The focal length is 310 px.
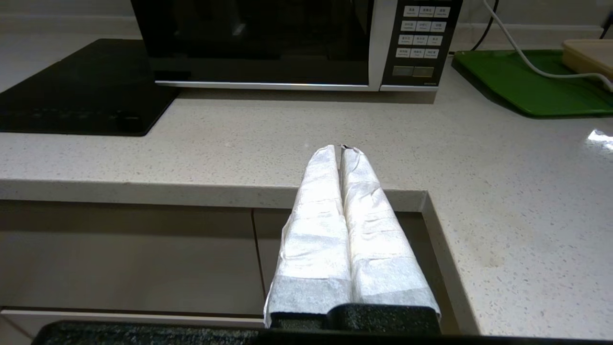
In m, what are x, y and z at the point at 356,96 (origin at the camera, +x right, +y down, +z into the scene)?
(0.089, -0.142, 0.553)

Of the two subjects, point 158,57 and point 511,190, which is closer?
point 511,190

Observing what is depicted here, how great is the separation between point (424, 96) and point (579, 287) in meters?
0.363

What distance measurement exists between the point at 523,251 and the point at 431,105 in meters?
0.289

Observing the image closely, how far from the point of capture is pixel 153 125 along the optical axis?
496mm

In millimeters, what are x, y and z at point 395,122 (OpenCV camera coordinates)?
(139, -83, 482)

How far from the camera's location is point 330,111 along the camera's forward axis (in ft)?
1.685

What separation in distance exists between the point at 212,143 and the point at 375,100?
285mm

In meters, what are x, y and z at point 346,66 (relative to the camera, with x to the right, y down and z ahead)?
(0.066, -0.178, 0.500)

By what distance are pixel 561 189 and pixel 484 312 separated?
214 millimetres

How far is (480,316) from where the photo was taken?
255mm

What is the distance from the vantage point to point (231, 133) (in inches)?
18.52

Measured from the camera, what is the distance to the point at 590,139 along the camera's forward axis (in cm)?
42.8

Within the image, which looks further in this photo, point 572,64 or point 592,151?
point 572,64

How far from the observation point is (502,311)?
25.7cm

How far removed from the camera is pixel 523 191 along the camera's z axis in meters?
0.362

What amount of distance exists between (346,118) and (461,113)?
0.612 ft

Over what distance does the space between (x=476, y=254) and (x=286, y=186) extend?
21.7cm

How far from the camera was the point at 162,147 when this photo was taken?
17.79 inches

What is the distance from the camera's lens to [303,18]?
1.499 feet
